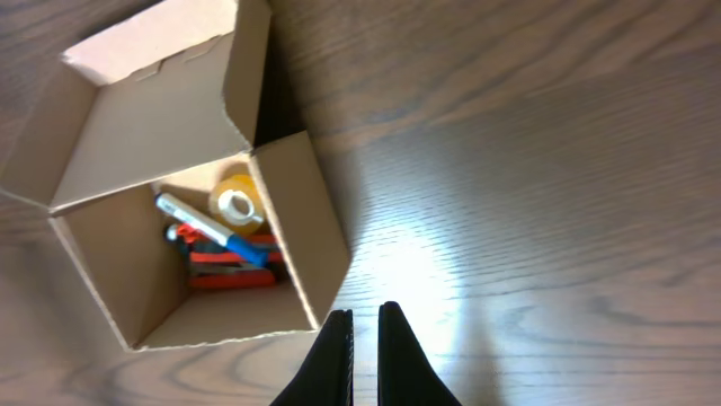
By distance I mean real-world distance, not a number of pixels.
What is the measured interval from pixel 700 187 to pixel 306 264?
29.1 cm

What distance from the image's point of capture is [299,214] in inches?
10.65

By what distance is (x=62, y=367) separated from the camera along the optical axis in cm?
52.8

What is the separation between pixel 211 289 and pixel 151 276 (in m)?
0.061

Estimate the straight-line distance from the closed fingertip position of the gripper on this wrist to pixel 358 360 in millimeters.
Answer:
329

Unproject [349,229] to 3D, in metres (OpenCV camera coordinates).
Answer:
(-0.007, 0.026, 0.342)

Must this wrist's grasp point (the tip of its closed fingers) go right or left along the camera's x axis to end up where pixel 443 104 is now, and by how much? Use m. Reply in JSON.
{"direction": "right", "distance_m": 0.068}

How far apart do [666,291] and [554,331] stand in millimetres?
92

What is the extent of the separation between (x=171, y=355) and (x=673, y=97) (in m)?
0.569

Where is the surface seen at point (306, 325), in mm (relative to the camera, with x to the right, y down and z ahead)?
(-37, 92, 271)

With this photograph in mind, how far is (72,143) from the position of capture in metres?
0.310

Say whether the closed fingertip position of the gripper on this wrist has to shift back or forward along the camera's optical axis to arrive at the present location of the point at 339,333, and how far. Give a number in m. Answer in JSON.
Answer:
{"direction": "back", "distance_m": 0.018}

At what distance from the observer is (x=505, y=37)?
0.855 feet

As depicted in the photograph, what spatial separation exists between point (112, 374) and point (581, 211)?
2.015 feet

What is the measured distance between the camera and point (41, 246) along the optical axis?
451 millimetres

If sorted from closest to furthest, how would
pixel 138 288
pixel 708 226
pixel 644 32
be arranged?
pixel 644 32
pixel 708 226
pixel 138 288

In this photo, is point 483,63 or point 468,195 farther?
point 468,195

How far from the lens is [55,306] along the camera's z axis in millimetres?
484

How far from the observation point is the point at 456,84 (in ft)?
0.913

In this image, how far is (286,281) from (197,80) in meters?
0.195

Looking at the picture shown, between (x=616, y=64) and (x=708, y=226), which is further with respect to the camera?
(x=708, y=226)

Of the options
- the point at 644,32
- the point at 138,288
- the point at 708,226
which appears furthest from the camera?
the point at 138,288

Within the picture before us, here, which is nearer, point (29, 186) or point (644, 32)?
point (644, 32)

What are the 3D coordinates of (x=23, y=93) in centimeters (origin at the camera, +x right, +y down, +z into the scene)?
(-34.8, -11.3, 37.7)

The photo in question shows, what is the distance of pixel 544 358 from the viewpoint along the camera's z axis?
0.342 metres

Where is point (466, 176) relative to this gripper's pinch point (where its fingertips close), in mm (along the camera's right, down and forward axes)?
(90, -55, 206)

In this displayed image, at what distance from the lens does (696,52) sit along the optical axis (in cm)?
23.8
